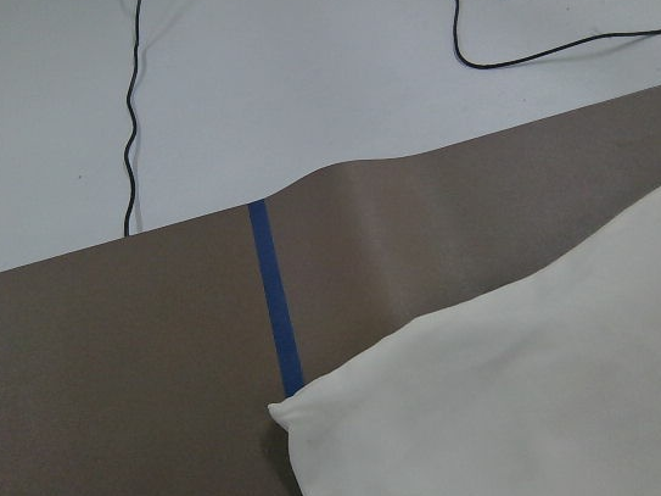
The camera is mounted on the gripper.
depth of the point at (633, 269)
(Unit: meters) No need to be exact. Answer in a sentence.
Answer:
The depth of the point at (633, 269) is 0.27 m.
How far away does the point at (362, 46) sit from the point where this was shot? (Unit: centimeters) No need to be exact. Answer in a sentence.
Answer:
The distance between the lens and the point at (362, 46) is 56 cm.
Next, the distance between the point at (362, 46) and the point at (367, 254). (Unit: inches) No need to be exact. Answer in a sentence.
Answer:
As the crow flies, the point at (362, 46) to the point at (367, 254) is 13 in.
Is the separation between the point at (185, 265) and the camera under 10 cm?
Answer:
No.
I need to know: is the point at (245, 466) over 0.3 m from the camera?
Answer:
No.
